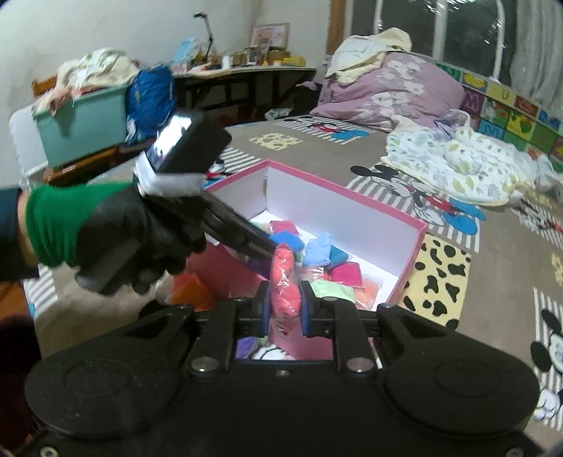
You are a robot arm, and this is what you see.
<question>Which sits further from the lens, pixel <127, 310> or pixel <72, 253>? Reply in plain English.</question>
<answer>pixel <127, 310></answer>
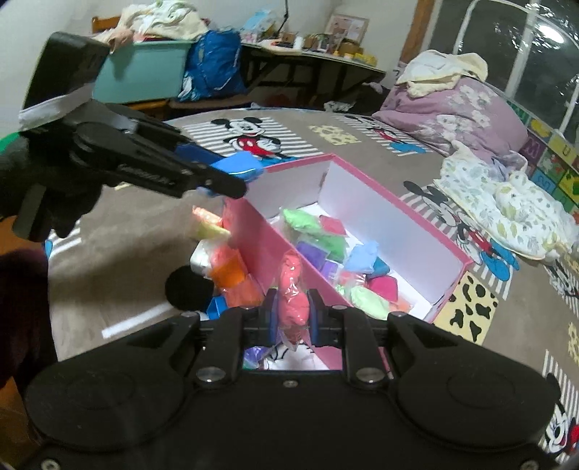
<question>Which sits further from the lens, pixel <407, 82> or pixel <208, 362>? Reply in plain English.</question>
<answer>pixel <407, 82></answer>
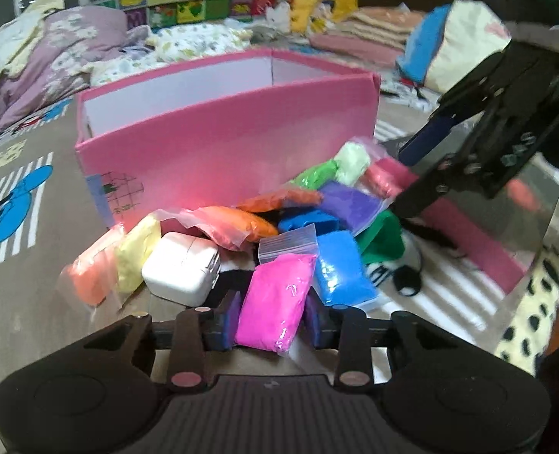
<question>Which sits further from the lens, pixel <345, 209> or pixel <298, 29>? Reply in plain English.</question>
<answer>pixel <298, 29></answer>
